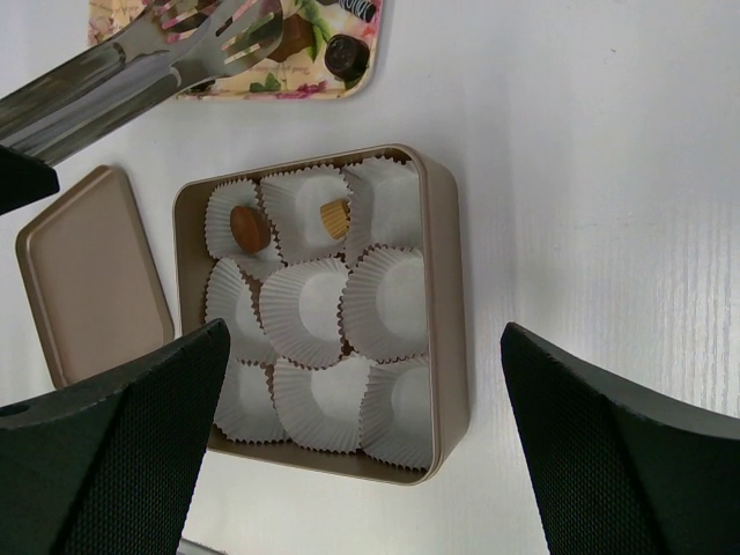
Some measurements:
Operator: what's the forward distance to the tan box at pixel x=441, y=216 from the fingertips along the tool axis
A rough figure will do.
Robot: 10 cm.
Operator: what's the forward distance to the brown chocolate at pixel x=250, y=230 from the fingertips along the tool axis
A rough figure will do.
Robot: 15 cm.
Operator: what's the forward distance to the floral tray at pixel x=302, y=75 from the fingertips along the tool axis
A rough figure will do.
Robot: 23 cm.
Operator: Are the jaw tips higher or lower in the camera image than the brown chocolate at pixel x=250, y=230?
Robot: Lower.
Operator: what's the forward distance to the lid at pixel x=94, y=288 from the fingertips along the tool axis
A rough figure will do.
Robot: 19 cm.
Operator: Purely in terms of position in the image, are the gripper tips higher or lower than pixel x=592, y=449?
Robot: Higher.
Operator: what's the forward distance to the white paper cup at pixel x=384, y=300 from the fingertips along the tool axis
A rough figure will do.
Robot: 10 cm.
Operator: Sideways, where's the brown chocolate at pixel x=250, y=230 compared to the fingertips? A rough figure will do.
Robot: 9 cm to the left.
